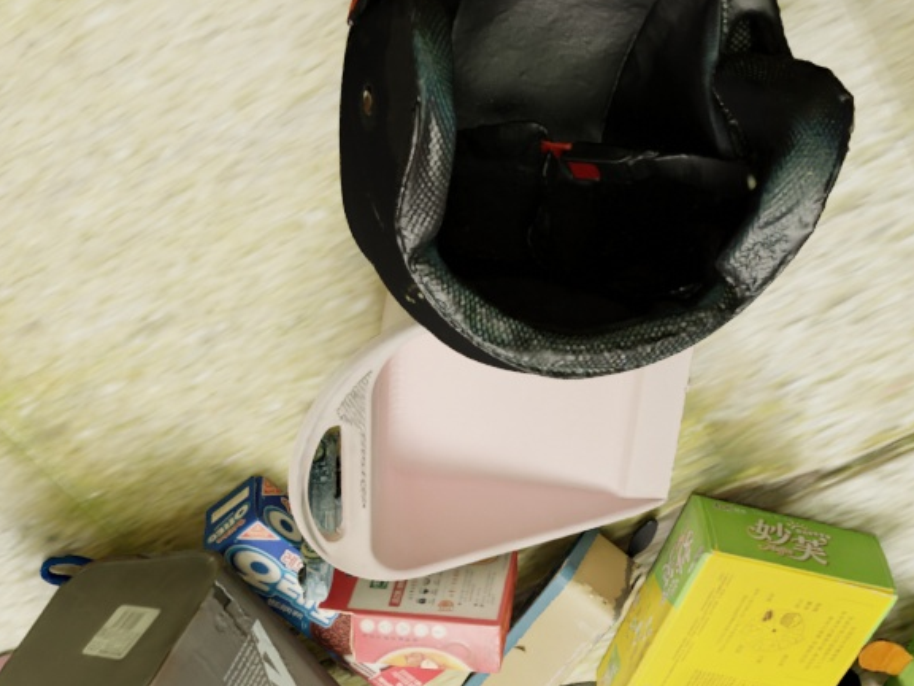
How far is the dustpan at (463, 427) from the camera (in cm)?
93.8
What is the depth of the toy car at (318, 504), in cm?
98.8
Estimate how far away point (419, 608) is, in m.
1.009
